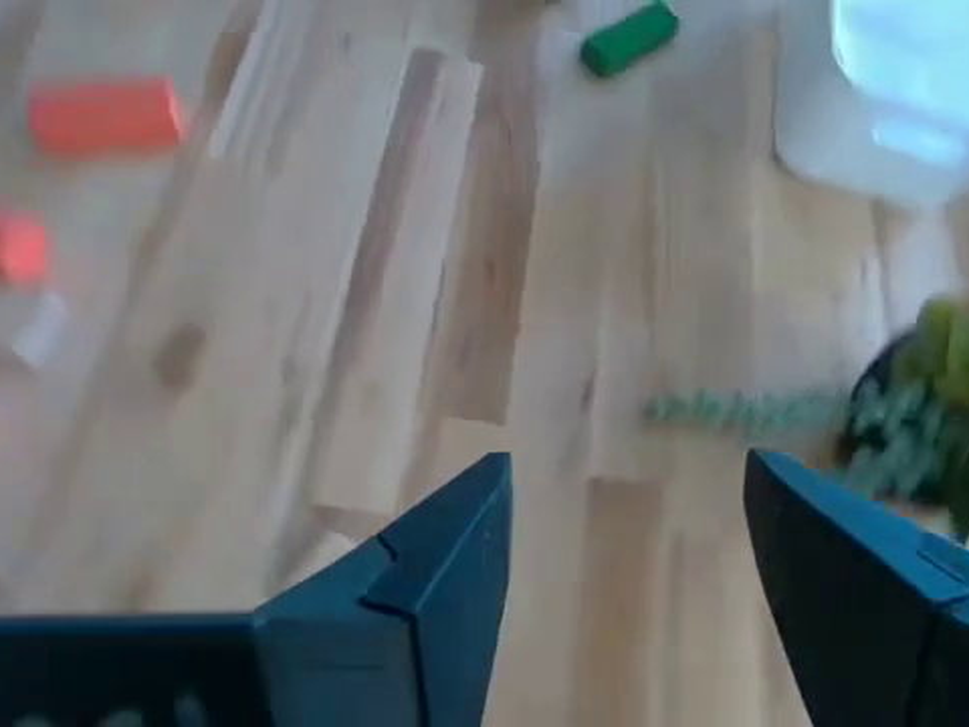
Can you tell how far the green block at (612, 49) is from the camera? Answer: 42.4 cm
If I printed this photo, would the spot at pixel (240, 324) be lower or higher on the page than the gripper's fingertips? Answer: higher
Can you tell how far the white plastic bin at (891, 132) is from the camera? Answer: 38.4 cm
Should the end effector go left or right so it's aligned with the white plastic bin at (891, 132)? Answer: right
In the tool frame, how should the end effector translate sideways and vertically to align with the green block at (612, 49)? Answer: 1.4 cm right, 9.8 cm up
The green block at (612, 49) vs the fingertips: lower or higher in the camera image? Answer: higher
